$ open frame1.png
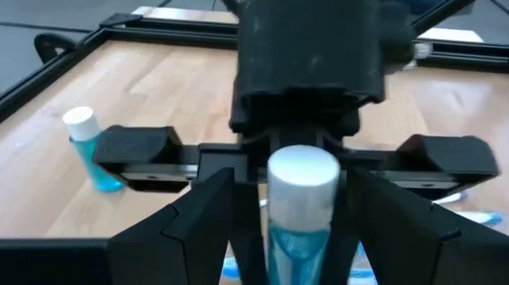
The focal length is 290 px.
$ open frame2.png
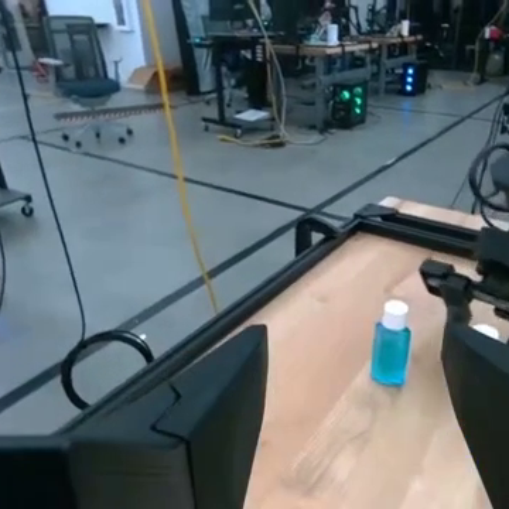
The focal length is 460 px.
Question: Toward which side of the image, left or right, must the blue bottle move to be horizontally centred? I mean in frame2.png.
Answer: Left

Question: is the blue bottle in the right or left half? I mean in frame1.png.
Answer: Left

